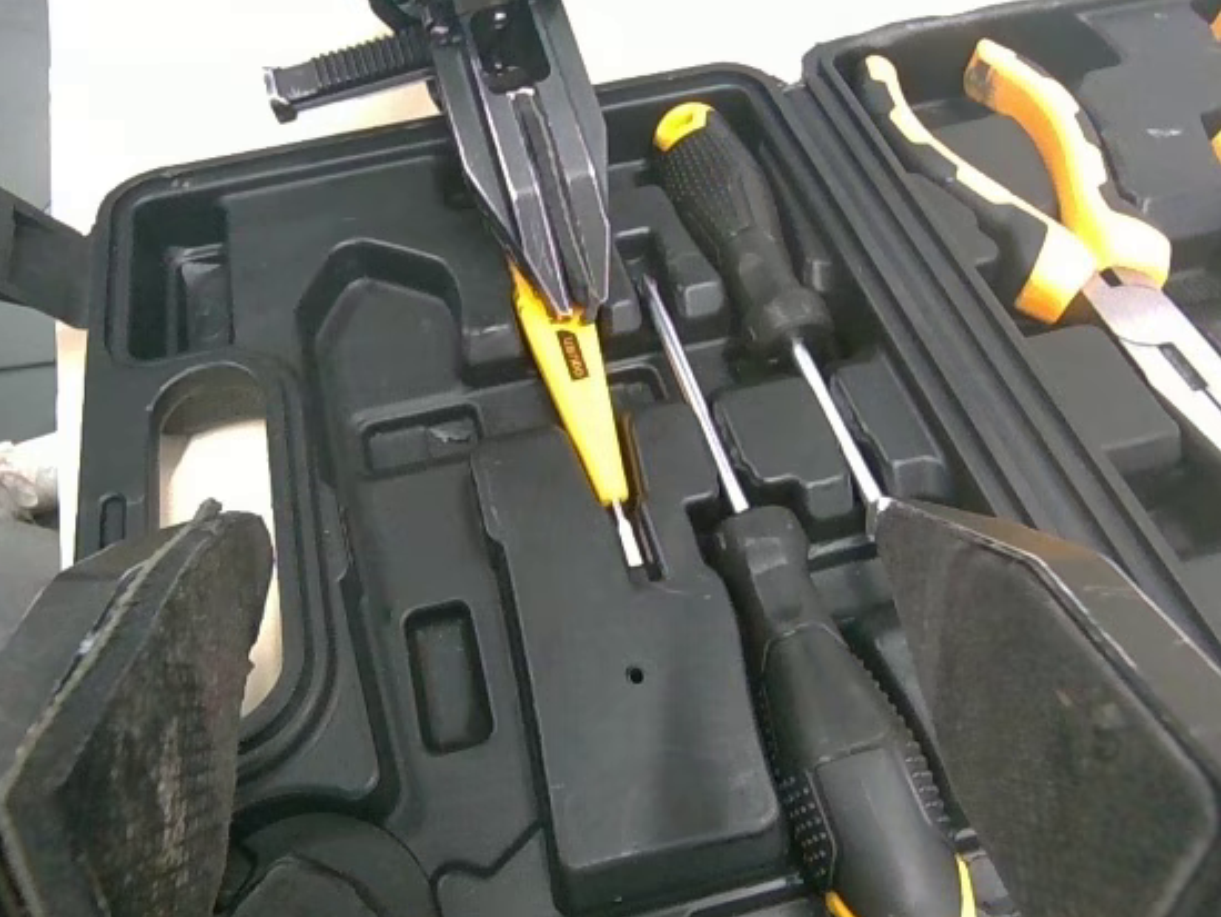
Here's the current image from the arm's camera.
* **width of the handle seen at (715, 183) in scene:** 2.0 cm
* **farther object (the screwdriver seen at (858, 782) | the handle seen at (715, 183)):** the handle
